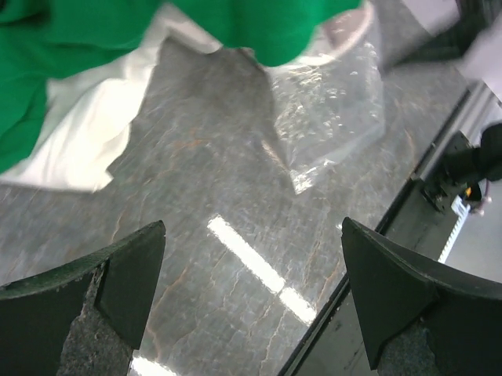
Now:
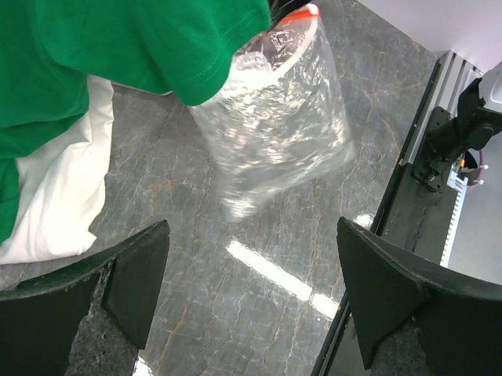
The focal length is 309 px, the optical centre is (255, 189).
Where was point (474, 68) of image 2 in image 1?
[499, 103]
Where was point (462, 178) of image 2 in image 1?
[465, 205]
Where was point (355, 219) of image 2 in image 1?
[361, 220]
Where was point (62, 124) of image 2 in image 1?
[106, 55]
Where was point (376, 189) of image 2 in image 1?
[385, 196]
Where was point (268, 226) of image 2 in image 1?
[279, 208]
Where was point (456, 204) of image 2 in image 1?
[455, 227]
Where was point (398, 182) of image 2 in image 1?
[407, 195]
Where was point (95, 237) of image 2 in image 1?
[111, 179]
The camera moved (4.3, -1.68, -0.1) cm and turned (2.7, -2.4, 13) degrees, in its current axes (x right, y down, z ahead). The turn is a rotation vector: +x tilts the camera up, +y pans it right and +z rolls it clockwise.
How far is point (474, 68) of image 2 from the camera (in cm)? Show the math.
Same point in image 1: (499, 103)
Lens distortion: small
With the camera's turn undone = (499, 103) rotated by (-2.7, 2.4, -13) degrees = (492, 61)
Parallax in x = 492 - 474 = 18 px
Pixels from centre = 492 - 255 = 237 px
Depth = (focal length × move right - pixels from centre × move ahead) / parallax = (309 × 4.3 - 237 × (-0.1)) / 18 = (1328.7 - (-23.7)) / 18 = 1352.4 / 18 = 75.1 cm
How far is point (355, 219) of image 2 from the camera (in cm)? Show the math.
Same point in image 1: (361, 220)
Lens distortion: small
With the camera's turn undone = (361, 220) rotated by (-2.7, 2.4, -13) degrees = (382, 209)
Parallax in x = 382 - 355 = 27 px
Pixels from centre = 382 - 255 = 127 px
Depth = (focal length × move right - pixels from centre × move ahead) / parallax = (309 × 4.3 - 127 × (-0.1)) / 27 = (1328.7 - (-12.7)) / 27 = 1341.4 / 27 = 49.7 cm
